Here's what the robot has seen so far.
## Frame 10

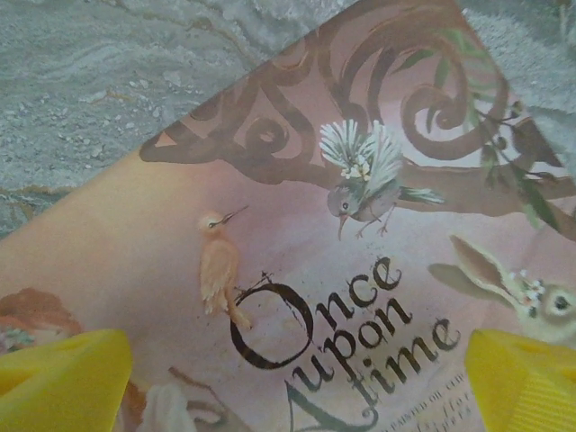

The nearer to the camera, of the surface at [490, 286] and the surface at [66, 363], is the surface at [66, 363].
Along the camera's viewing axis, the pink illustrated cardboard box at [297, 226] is 111 millimetres out.
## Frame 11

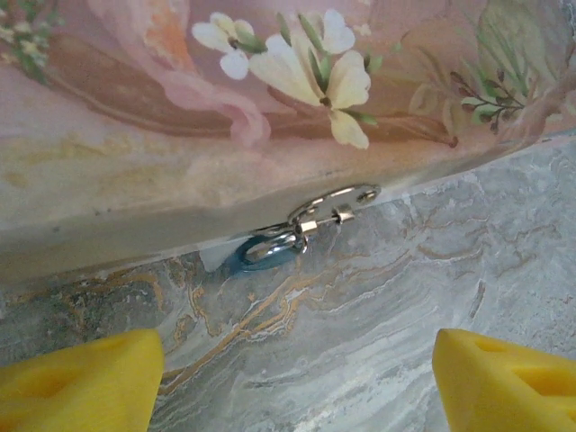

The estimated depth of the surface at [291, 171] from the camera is 61 millimetres.
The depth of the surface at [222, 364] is 129 millimetres.
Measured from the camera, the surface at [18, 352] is 104 millimetres away.
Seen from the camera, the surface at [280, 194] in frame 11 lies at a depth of 63 millimetres.
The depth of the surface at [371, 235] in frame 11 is 174 millimetres.
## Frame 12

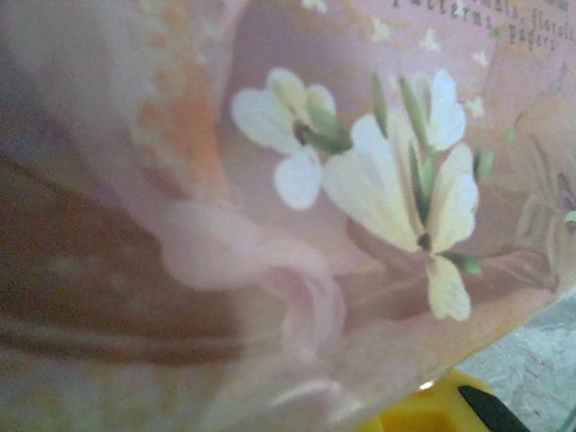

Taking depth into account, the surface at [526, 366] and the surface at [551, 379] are 56 millimetres apart.
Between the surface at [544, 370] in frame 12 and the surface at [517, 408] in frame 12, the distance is 52 millimetres.
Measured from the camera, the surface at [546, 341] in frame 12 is 306 millimetres away.
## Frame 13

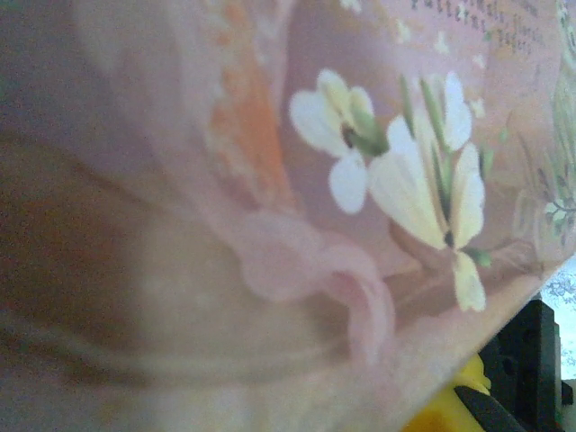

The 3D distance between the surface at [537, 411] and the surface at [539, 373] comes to 13 millimetres.
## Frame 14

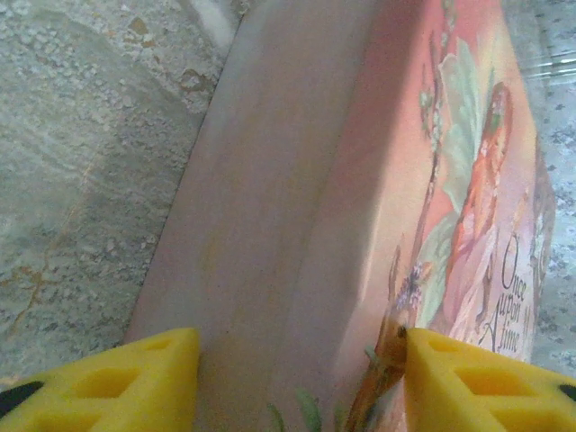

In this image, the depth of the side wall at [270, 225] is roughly 91 millimetres.
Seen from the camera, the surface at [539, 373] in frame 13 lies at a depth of 130 millimetres.
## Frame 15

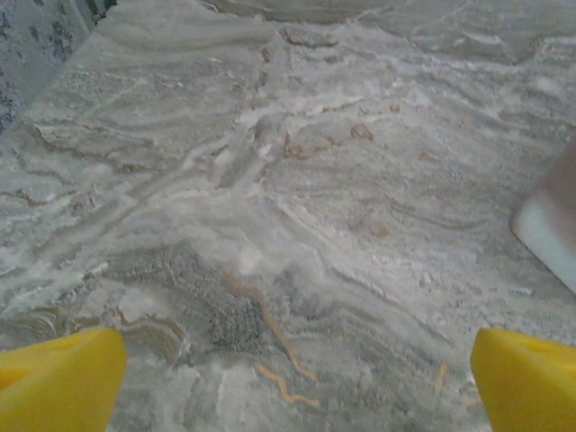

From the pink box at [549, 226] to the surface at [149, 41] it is 318 millimetres.
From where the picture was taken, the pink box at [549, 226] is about 152 millimetres away.
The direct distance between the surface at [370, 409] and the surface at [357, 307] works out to 40 millimetres.
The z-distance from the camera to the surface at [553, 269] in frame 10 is 116 millimetres.
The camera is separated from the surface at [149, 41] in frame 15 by 301 millimetres.
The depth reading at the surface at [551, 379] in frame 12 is 314 millimetres.
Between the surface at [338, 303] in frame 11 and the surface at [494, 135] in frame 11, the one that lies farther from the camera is the surface at [338, 303] in frame 11.
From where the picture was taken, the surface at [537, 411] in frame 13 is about 123 millimetres away.
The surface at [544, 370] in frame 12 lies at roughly 305 millimetres from the camera.
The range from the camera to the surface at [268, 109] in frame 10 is 110 millimetres.
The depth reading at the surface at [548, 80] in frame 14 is 613 millimetres.
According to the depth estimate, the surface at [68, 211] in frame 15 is 194 millimetres from the camera.
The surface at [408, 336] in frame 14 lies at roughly 84 millimetres from the camera.
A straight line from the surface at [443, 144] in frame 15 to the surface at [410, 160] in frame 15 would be 26 millimetres long.
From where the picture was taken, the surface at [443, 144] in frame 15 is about 212 millimetres away.
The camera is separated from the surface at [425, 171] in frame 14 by 89 millimetres.
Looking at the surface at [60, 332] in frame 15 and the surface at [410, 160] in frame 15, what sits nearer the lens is the surface at [60, 332] in frame 15.
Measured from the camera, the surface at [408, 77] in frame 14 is 79 millimetres away.
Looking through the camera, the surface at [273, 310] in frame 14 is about 82 millimetres away.
